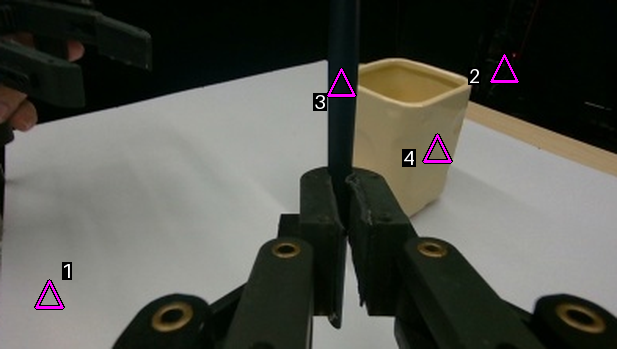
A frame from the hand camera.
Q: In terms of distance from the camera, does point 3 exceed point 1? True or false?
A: False
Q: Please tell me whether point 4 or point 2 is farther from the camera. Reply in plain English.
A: Of point 4 and point 2, the more distant from the viewpoint is point 2.
